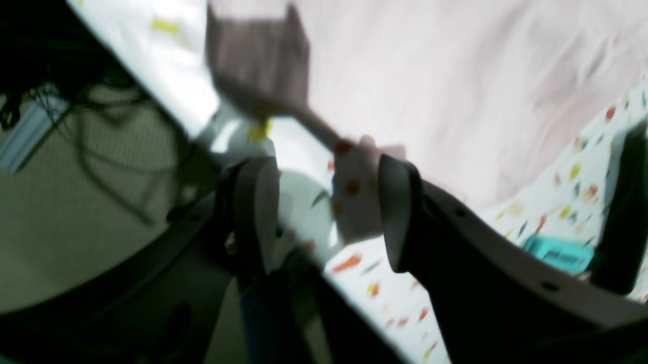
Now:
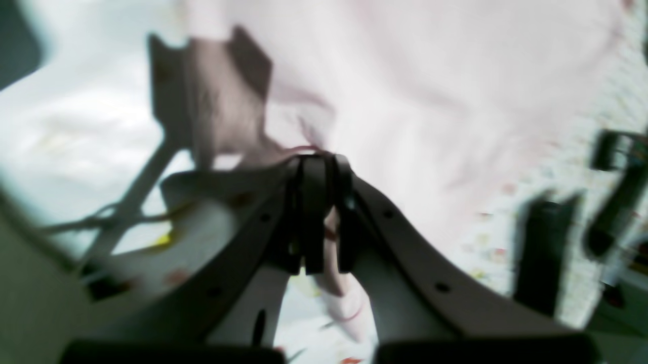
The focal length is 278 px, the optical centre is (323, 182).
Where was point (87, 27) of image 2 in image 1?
out of view
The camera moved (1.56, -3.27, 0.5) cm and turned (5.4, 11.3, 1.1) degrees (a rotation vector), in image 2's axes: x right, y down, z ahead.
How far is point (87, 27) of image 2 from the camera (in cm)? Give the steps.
Same point in image 1: out of view, so can't triangulate
Depth ≈ 9.6 cm
